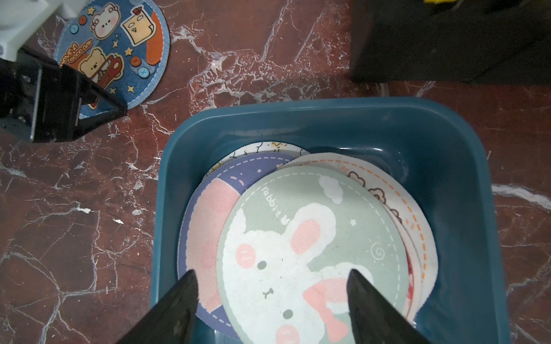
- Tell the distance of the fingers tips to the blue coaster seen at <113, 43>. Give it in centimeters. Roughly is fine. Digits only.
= 35
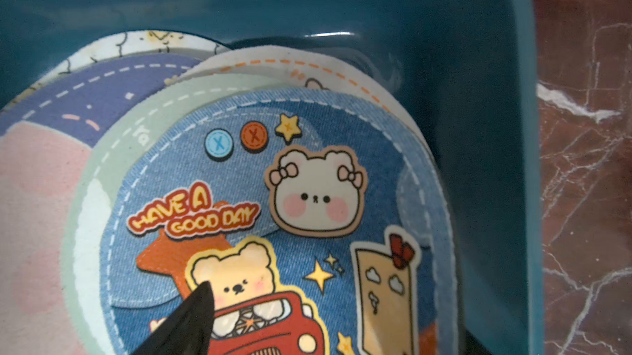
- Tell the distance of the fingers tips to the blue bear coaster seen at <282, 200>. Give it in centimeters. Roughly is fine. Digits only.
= 4
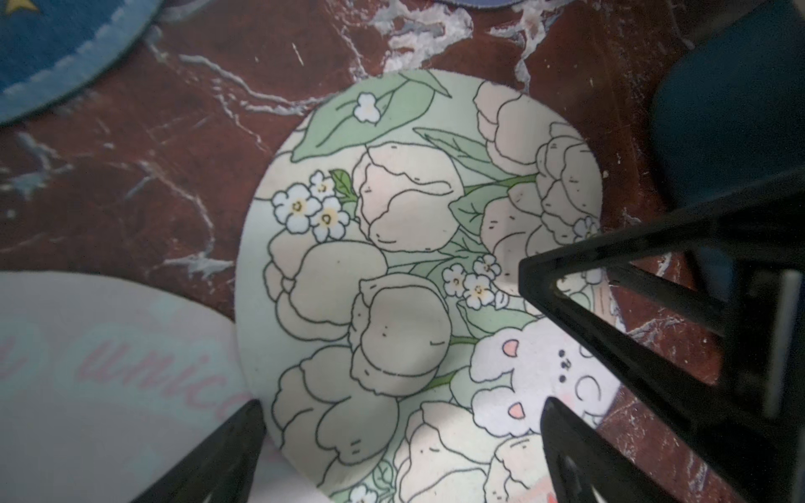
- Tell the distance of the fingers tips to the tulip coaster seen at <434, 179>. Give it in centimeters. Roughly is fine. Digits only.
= 9
